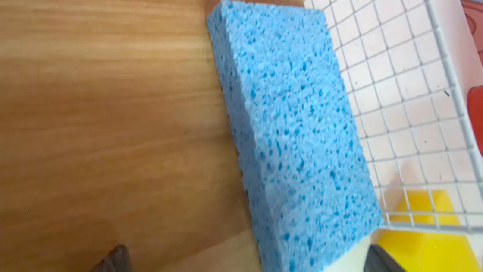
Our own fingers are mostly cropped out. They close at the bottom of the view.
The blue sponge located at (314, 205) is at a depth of 13 centimeters.
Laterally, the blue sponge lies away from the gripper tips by 3 centimeters to the right.
